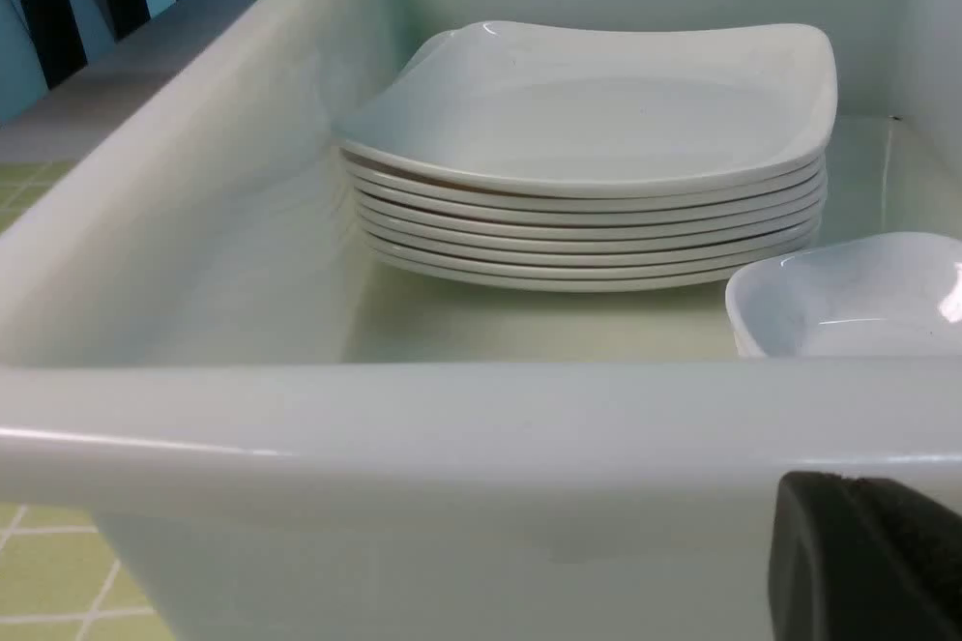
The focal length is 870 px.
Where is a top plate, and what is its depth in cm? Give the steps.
Pixel: (539, 110)
Edge pixels: (362, 108), (834, 112)
Apparent span = sqrt((834 - 362)**2 + (112 - 108)**2) = 472 px
Real span ~ 22.8 cm
Distance from the camera = focal length * real span / apparent span = 870 * 22.8 / 472 = 42.0 cm
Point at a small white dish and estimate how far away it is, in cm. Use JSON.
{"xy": [896, 294], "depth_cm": 36.1}
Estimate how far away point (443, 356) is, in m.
0.391
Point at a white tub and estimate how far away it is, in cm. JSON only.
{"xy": [179, 371], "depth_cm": 16.0}
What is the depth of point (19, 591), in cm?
29.8
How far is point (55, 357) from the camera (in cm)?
20.9
